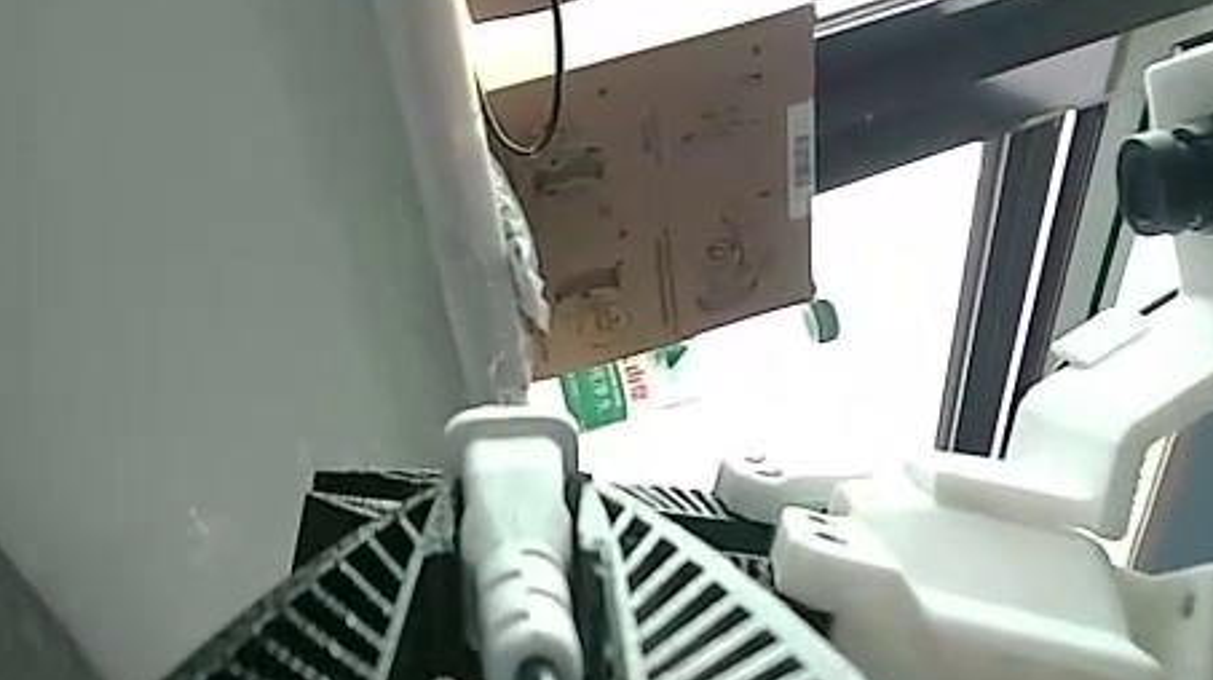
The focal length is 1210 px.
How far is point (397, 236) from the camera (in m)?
0.547
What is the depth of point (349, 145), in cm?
50.4
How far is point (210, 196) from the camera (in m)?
0.503
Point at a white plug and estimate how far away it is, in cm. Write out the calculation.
Position in the image: (502, 552)
Opposite edges: (467, 569), (569, 567)
Size in pixels = √((569 − 467)² + (569 − 567)²) = 102 px
Physical size ≈ 1.1 cm
Distance = focal length × physical size ÷ size in pixels = 1210 × 1.1 ÷ 102 = 13.0 cm
